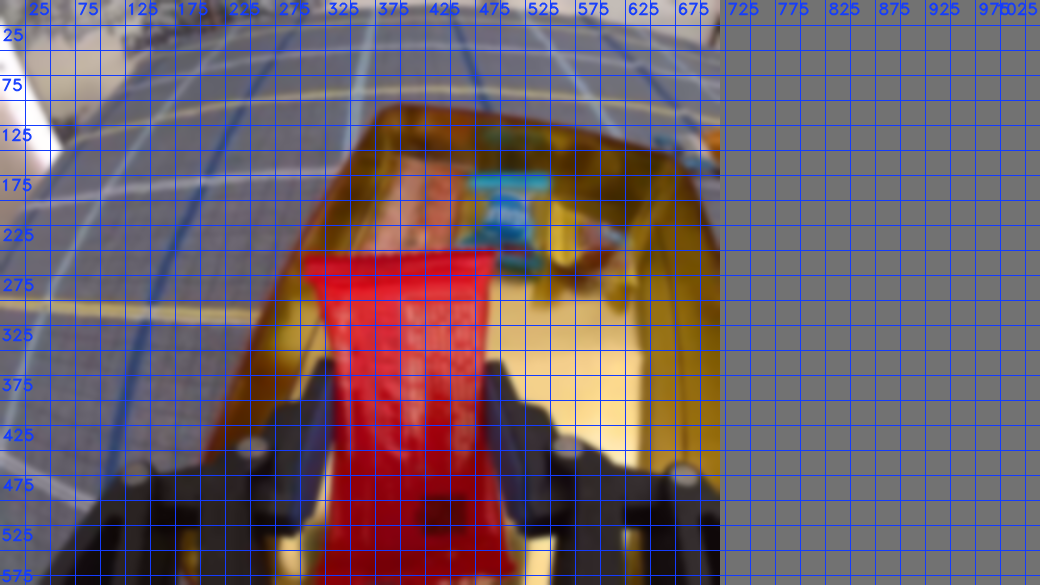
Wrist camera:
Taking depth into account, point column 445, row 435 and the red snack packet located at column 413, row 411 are 1.0 cm apart.
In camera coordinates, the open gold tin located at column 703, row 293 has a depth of 13.5 cm.
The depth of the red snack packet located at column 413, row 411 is 10.4 cm.
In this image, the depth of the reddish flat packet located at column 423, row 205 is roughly 19.9 cm.
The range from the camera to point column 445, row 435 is 10.1 cm.
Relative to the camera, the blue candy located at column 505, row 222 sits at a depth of 18.2 cm.
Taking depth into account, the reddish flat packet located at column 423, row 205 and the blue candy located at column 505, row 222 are 4.2 cm apart.
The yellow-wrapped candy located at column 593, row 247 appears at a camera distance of 16.8 cm.
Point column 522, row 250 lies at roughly 18.5 cm from the camera.
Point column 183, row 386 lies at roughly 18.0 cm from the camera.
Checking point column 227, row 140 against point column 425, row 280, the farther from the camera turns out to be point column 227, row 140.
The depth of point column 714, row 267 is 12.7 cm.
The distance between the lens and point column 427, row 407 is 10.4 cm.
